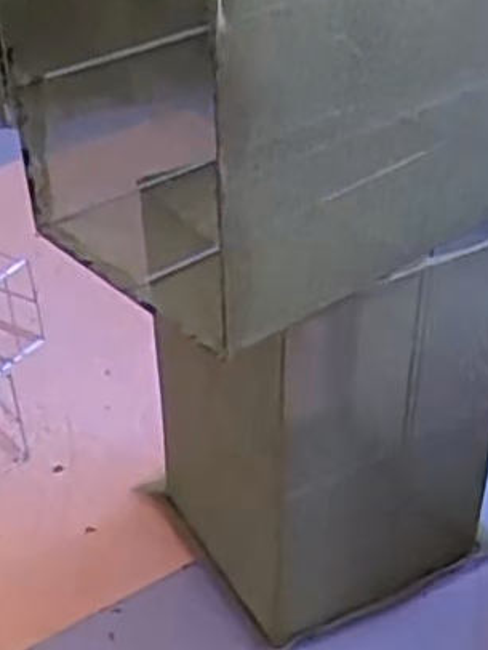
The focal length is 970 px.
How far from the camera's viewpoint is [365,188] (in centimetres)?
88.0

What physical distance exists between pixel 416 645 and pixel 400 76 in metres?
0.577

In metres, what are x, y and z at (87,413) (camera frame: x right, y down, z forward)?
(-0.206, 0.117, 1.274)

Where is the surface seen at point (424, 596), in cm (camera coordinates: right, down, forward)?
(19.3, 29.0, 102.5)

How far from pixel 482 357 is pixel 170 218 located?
357 millimetres

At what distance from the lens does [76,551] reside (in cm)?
109.7

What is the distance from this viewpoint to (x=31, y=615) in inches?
40.84

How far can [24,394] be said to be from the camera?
4.140 feet

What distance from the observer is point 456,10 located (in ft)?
2.394

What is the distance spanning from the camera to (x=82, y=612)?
1042 mm

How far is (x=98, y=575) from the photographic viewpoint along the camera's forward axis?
1.066 meters

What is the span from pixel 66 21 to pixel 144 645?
0.605 meters

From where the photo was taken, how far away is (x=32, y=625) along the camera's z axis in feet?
3.379

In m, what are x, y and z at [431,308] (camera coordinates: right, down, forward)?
(0.169, -0.015, 0.886)

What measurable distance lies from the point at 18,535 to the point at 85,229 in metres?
0.429

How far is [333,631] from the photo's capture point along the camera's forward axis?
97.8 cm

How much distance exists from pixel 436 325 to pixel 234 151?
1.199 feet

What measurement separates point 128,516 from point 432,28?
658 mm
